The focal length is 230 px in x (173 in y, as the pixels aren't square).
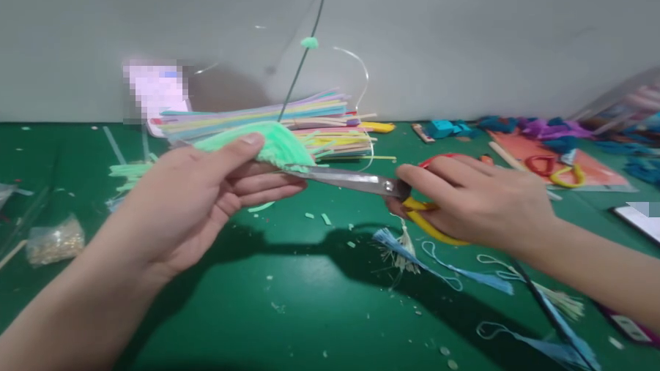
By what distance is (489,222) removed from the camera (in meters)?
0.179

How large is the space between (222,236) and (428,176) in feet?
0.839

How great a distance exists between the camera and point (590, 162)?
586mm

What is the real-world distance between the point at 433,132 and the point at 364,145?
0.230 metres

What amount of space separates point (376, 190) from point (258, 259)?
194mm

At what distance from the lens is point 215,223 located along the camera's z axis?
15.8 centimetres

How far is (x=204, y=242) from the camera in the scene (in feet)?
0.480

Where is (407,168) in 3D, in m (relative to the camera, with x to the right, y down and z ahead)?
(0.061, -0.020, 0.195)

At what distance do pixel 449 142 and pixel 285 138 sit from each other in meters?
0.491

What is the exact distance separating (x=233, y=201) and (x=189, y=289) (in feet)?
0.573

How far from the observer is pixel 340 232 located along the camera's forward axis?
0.338 m

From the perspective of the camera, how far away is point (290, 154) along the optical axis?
0.169 meters

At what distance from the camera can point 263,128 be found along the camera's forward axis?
0.164 meters

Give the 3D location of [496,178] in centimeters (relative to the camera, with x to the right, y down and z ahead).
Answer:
(11.6, -0.8, 17.9)

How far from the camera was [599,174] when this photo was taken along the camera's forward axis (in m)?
0.566

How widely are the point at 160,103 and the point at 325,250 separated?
390 millimetres

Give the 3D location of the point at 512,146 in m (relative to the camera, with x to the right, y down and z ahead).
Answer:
(0.415, -0.124, 0.576)

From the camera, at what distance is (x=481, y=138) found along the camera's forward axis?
0.582m
